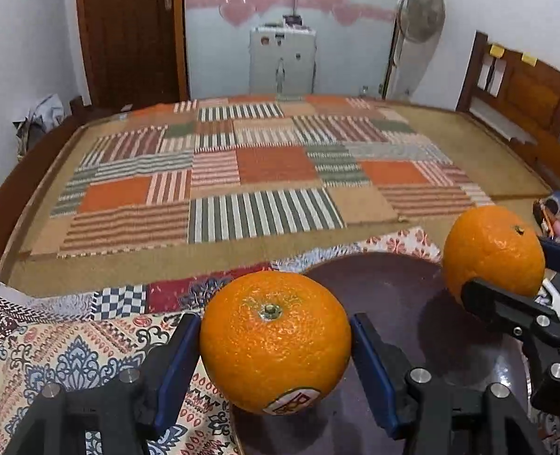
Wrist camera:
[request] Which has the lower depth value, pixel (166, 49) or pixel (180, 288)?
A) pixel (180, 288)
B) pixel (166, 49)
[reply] A) pixel (180, 288)
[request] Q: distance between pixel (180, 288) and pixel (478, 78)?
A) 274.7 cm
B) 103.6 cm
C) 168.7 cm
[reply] C) 168.7 cm
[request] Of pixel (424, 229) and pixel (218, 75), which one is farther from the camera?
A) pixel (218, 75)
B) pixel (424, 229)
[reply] A) pixel (218, 75)
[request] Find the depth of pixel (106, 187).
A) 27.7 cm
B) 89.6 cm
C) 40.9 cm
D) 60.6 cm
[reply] D) 60.6 cm
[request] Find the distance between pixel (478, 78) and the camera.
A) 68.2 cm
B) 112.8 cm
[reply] B) 112.8 cm
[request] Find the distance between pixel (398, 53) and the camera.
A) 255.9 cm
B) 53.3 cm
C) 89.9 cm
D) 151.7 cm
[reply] D) 151.7 cm
